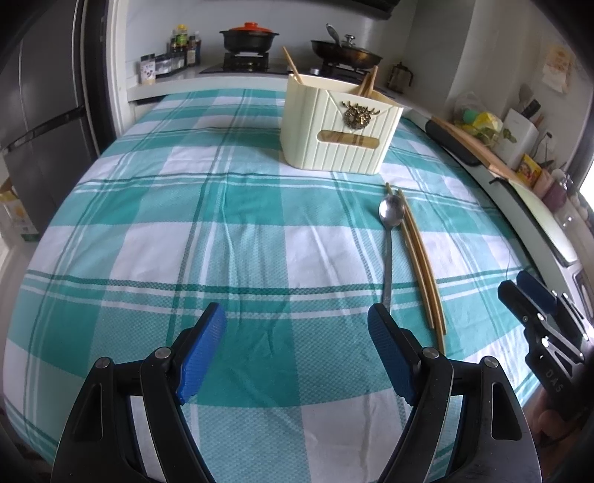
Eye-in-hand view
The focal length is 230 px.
Query: Of the spot at x=459, y=184 and the cream utensil holder at x=340, y=130, which has the smaller depth?
Result: the cream utensil holder at x=340, y=130
Query: Which object lies further away from the lens, the metal spoon at x=390, y=238 or the spot at x=195, y=359?
Result: the metal spoon at x=390, y=238
Query: Which has the lower depth value, the table at x=186, y=223 or the spot at x=396, y=176?
Result: the table at x=186, y=223
